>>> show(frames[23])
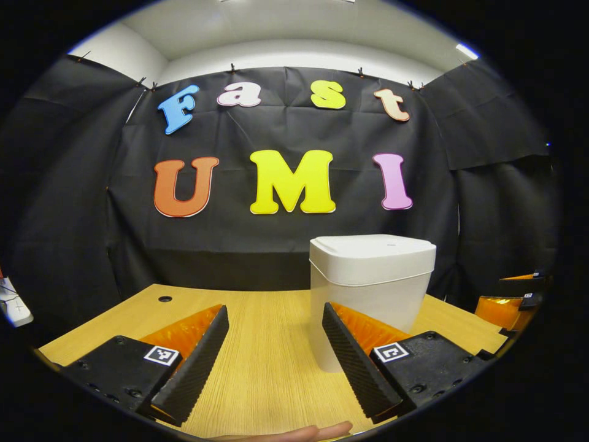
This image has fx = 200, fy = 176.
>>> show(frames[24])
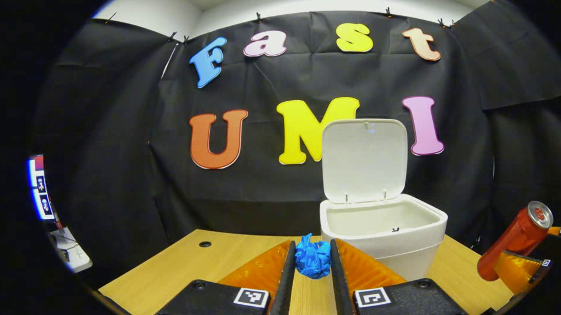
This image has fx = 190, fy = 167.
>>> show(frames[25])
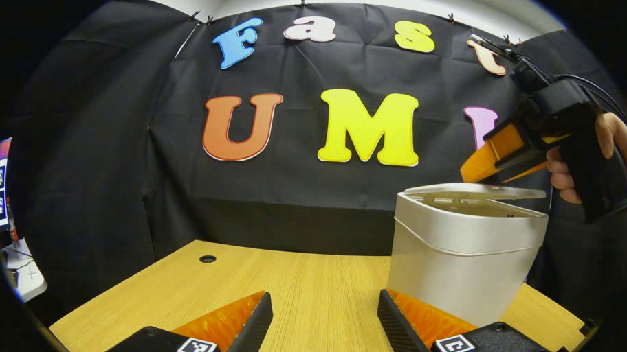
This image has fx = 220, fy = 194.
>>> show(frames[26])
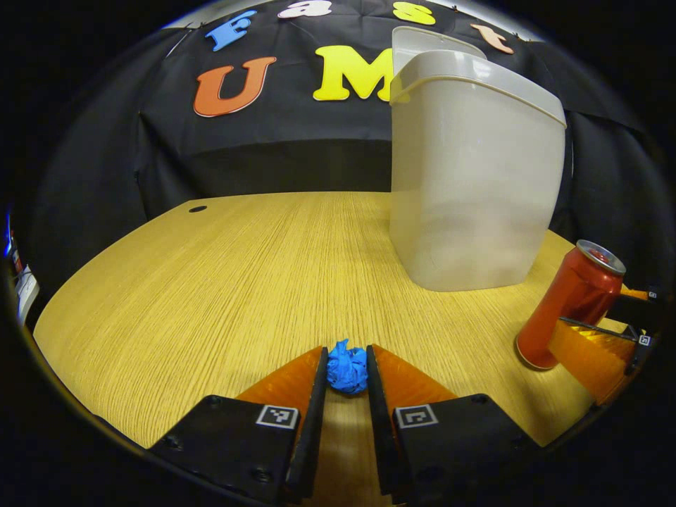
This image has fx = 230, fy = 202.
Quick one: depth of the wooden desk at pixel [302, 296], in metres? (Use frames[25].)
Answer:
0.385 m
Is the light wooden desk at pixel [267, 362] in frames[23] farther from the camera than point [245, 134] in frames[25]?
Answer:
no
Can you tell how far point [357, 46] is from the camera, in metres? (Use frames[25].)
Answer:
0.707 m
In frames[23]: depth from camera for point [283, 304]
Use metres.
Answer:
0.550 m
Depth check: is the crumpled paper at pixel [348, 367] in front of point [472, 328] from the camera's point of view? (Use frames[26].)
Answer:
yes
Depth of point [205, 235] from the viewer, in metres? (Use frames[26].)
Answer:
0.340 m
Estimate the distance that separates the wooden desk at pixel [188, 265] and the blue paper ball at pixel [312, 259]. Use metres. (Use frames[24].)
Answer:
0.550 m
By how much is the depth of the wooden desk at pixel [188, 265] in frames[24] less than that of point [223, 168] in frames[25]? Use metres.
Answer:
0.220 m
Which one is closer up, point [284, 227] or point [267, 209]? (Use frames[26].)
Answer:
point [284, 227]
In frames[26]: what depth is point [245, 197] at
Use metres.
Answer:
0.566 m
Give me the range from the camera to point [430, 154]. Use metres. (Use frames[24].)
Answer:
0.586 m
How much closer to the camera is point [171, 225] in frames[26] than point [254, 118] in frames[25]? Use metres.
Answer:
0.294 m
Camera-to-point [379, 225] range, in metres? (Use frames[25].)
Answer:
0.624 m
